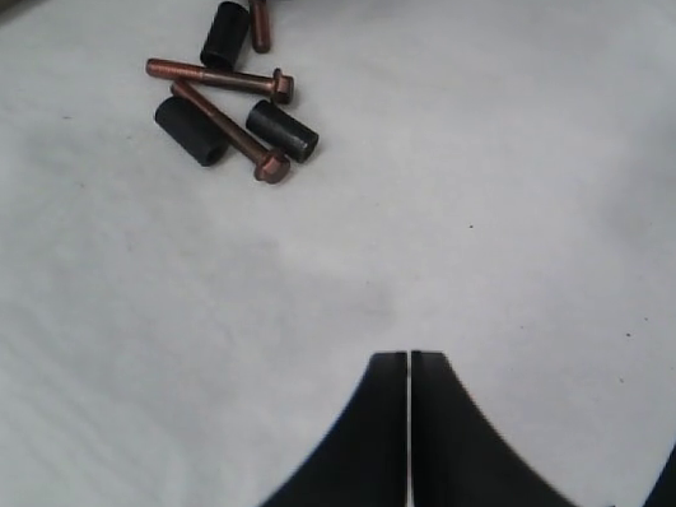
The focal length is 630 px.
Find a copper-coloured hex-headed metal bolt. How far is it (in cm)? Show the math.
Location: (271, 166)
Edge pixels: (184, 80), (283, 179)
Apparent size = sqrt((283 - 184)^2 + (179 - 80)^2) = 140 px
True size ≈ 7.3 cm
Distance from the camera = focal length * true size / apparent size = 630 * 7.3 / 140 = 32.9 cm
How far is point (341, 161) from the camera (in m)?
0.334
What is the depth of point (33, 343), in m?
0.278
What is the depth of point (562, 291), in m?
0.333
